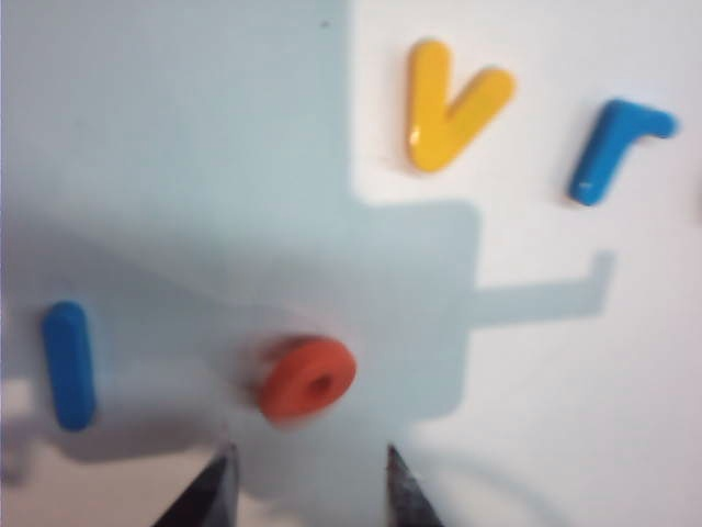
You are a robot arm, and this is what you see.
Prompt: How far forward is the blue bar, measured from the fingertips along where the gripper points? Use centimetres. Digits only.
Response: 2.1

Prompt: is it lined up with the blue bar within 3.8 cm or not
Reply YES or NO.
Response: NO.

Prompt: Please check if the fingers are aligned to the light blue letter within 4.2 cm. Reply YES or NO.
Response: NO.

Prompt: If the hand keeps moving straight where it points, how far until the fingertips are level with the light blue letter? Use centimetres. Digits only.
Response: 4.8

